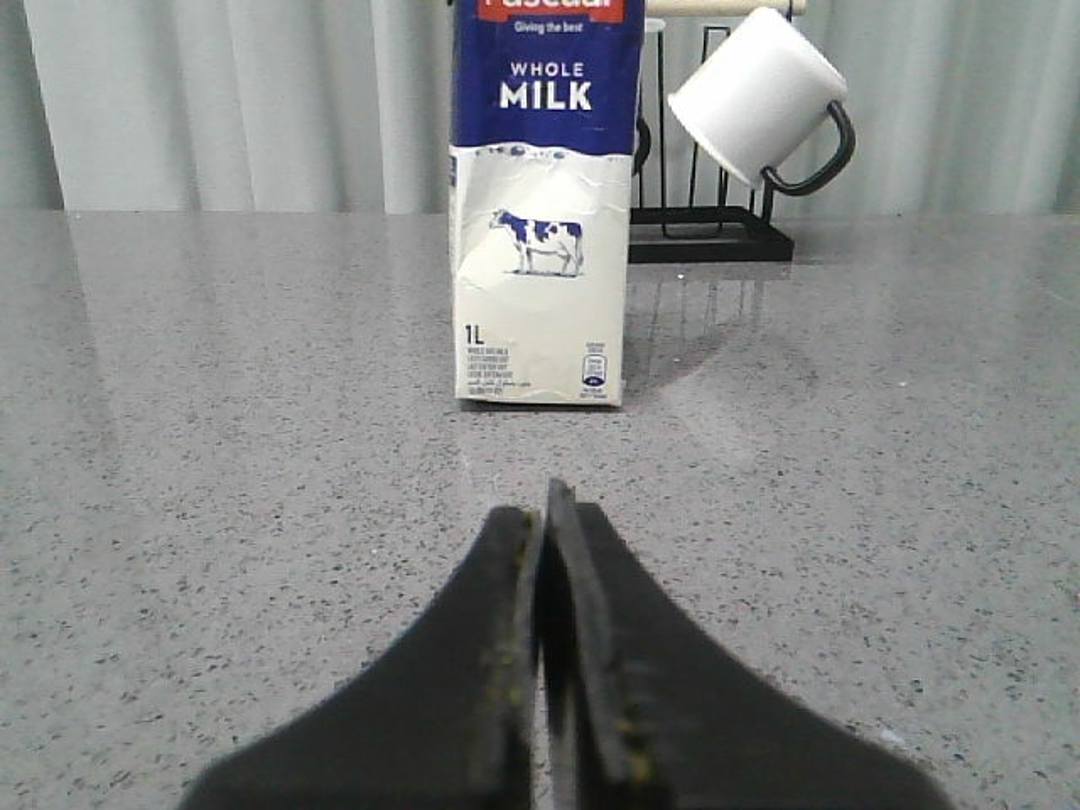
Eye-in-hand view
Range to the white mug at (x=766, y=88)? Roughly 20.6 inches
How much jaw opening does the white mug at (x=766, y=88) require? Roughly 4.4 inches
